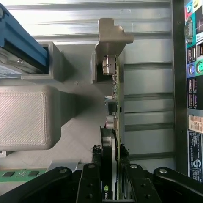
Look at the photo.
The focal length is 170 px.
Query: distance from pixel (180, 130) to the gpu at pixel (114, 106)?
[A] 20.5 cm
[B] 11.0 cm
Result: B
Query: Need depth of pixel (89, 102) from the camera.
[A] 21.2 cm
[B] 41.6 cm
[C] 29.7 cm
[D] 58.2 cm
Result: A
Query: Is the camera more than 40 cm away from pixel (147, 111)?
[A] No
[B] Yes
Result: A
